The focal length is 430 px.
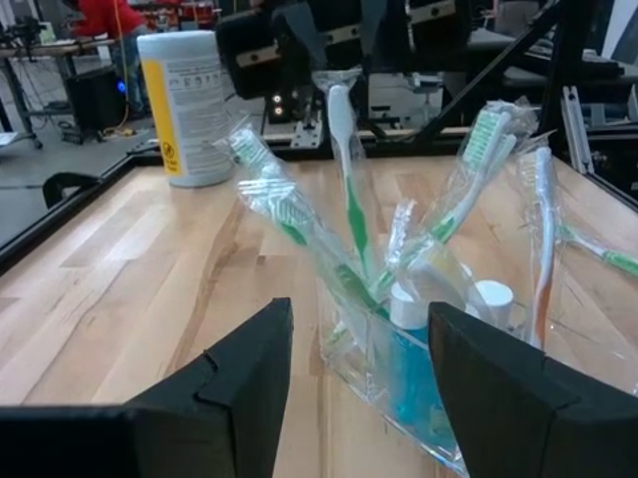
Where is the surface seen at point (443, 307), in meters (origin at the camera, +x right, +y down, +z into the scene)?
(0.029, 0.016, 0.102)

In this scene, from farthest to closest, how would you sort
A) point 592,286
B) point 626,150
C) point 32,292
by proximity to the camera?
point 626,150
point 32,292
point 592,286

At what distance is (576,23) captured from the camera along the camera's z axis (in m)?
0.642

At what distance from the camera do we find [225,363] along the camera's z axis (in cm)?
7.2

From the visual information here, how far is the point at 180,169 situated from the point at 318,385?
43.7 centimetres

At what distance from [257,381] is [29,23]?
13.425 feet

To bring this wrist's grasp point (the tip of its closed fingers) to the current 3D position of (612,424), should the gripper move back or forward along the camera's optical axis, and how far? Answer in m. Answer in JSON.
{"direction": "back", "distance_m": 0.062}

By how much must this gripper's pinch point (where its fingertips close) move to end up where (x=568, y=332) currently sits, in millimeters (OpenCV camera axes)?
(184, 53, 223)

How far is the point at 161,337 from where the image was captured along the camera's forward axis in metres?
0.352

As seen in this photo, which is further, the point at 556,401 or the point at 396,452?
the point at 396,452

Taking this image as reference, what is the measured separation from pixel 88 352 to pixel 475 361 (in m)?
0.348

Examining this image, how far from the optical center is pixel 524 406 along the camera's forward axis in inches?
2.53

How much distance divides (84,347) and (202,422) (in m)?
0.355

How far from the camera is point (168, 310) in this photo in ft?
1.253

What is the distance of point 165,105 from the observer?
0.573 metres

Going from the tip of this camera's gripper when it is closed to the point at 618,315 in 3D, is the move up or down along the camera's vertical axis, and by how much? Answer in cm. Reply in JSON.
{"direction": "down", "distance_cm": 4.2}

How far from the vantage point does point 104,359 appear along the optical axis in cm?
33.7

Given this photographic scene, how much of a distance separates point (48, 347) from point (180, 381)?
14.00 inches

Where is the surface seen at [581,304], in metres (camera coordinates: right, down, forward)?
(0.221, 0.055, 0.358)

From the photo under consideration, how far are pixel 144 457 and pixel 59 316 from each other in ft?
1.346

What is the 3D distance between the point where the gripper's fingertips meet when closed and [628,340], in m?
0.309

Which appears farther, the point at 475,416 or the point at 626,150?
the point at 626,150

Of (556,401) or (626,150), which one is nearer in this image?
(556,401)

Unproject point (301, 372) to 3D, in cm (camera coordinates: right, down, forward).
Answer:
(-1.2, 9.2, 29.7)

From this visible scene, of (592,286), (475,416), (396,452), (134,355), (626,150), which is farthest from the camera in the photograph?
(626,150)

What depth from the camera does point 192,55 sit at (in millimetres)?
546

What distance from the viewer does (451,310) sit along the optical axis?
3.95 inches
